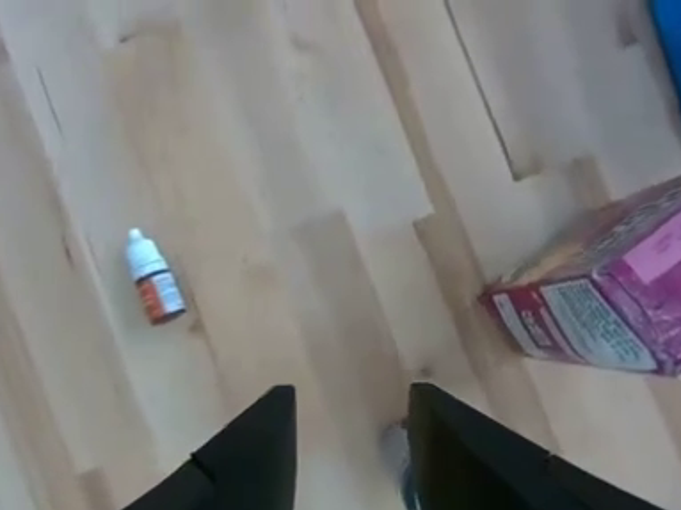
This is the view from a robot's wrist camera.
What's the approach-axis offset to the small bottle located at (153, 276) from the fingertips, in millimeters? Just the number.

175

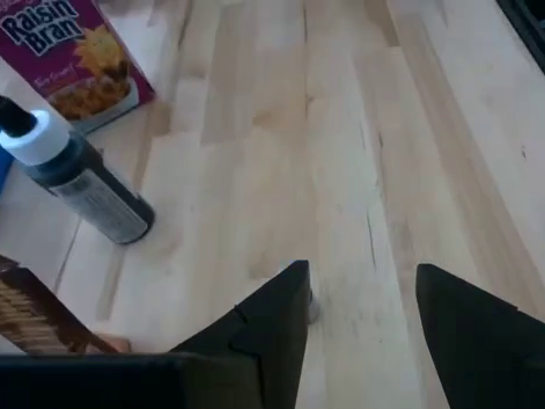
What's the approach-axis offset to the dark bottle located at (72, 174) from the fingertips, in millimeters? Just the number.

100

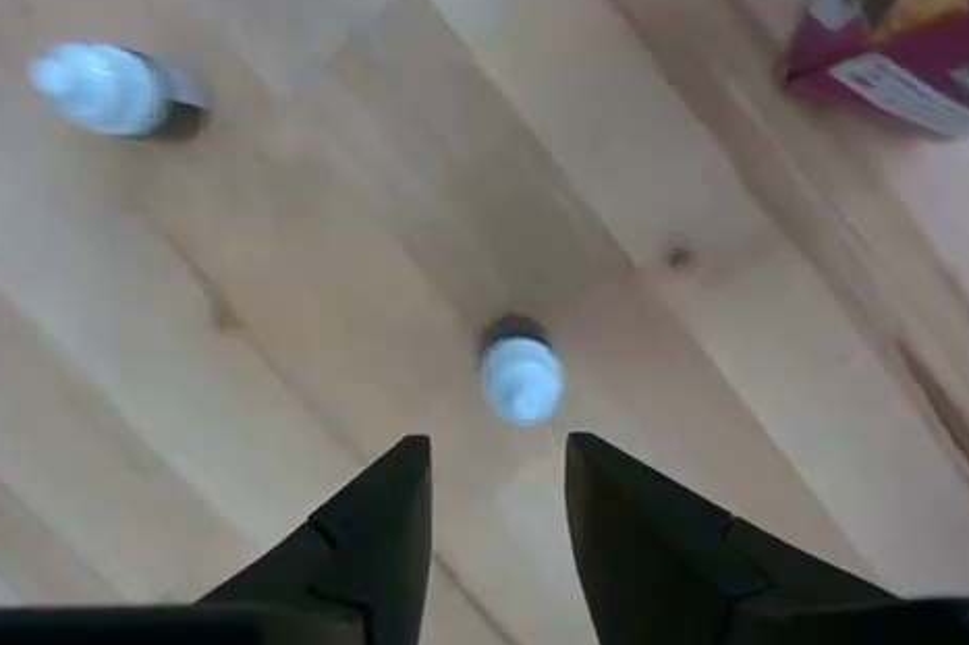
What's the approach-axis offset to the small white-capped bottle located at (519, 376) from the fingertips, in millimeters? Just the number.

33

